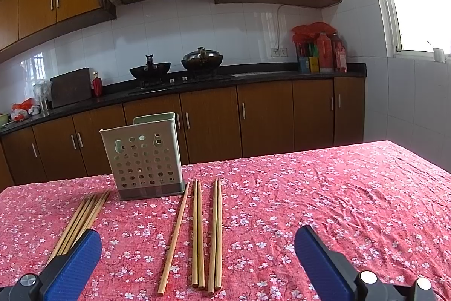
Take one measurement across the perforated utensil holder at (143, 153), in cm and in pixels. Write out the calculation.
Physical span ≈ 12.9 cm
Edge pixels: (109, 162), (179, 152)
Span in pixels = √((179 - 109)² + (162 - 152)²) = 71 px
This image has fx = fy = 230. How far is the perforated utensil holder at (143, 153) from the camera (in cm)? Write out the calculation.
Distance = focal length · physical span / span in pixels = 230 · 12.9 / 71 = 41.8 cm
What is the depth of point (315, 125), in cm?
162.2
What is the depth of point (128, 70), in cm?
188.1
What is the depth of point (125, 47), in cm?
180.9
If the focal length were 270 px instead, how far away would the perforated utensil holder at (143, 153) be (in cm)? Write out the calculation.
Distance = focal length · physical span / span in pixels = 270 · 12.9 / 71 = 49.1 cm
